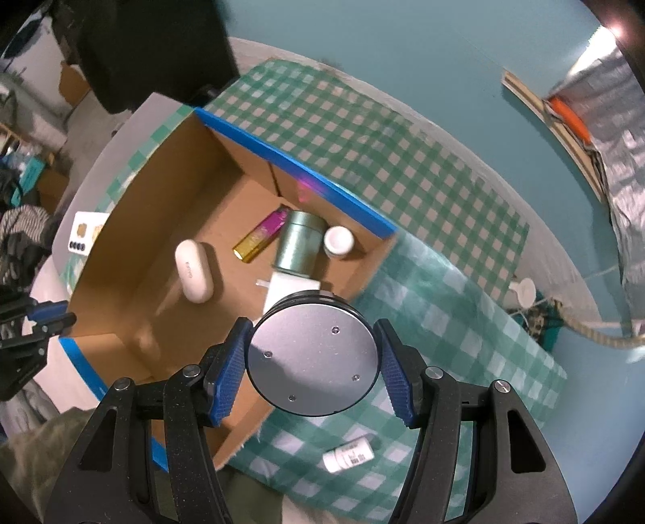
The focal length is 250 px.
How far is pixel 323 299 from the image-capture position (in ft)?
0.354

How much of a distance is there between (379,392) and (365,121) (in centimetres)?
72.1

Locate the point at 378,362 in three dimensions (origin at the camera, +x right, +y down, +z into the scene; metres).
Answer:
(0.030, 0.046, 0.104)

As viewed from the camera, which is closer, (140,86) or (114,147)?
(114,147)

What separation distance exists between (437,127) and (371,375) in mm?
775

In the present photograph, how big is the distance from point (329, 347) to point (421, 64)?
71.0 cm

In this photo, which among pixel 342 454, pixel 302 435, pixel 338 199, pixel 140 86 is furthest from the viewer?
pixel 140 86

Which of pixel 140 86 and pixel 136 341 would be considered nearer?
pixel 136 341

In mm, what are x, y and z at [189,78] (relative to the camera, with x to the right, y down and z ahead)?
(-512, -761, 737)

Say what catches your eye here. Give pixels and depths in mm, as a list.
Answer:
- round grey metal disc (315, 355): 104 mm
- small white bottle (349, 456): 220 mm

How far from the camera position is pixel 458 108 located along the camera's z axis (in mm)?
499

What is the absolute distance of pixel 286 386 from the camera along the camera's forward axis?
0.104 metres

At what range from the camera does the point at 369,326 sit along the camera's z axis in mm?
105

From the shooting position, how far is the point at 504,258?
602mm

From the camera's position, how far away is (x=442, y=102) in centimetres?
52.5

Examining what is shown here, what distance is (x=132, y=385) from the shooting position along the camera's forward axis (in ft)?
0.204

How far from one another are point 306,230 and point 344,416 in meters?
0.220

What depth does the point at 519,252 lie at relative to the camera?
0.596 metres
